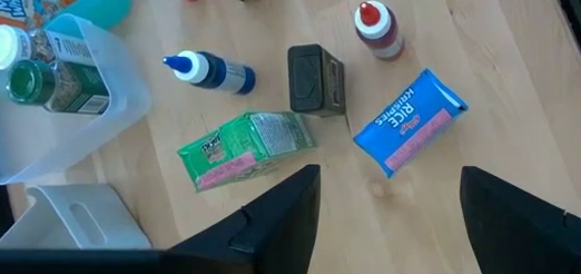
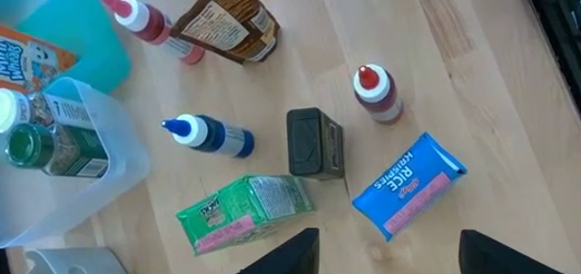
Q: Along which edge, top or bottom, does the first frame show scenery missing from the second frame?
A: bottom
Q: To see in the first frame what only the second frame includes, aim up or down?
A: up
